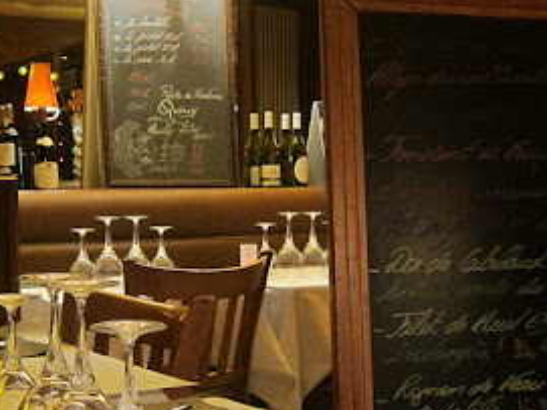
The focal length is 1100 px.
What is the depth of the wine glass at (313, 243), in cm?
444.5
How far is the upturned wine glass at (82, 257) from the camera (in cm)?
382.0
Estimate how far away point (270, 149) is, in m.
5.57
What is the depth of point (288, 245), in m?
4.38
